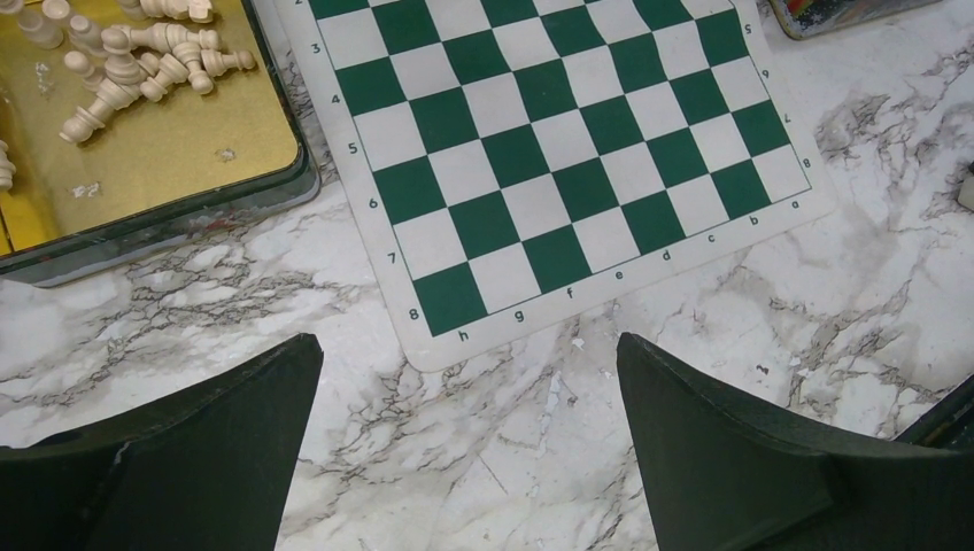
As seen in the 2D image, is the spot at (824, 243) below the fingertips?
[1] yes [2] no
2
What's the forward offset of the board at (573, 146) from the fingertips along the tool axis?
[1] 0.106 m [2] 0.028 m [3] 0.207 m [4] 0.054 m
3
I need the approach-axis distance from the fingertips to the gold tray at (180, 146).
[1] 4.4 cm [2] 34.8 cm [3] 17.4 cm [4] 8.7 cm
3
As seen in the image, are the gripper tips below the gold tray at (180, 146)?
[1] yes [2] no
1
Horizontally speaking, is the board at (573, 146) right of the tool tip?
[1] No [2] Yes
2
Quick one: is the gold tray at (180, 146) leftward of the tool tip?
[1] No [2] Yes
2
